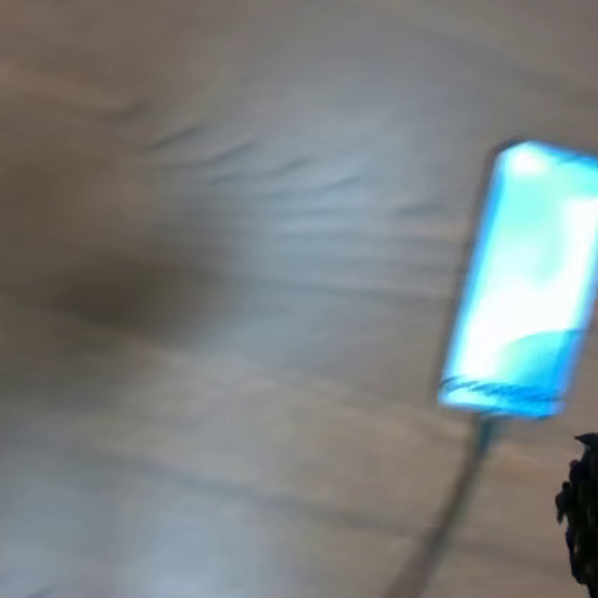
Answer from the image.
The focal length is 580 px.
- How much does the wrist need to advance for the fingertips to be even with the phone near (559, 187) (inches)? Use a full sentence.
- The along-axis distance from the fingertips to the phone near (559, 187) works out to 9.7in.
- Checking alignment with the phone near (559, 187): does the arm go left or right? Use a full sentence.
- With the gripper as reference, the phone near (559, 187) sits to the right.
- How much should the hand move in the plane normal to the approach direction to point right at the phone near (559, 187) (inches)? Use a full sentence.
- To line the gripper up with the phone near (559, 187) in its own frame, it should move 6.9in right and 1.0in down.
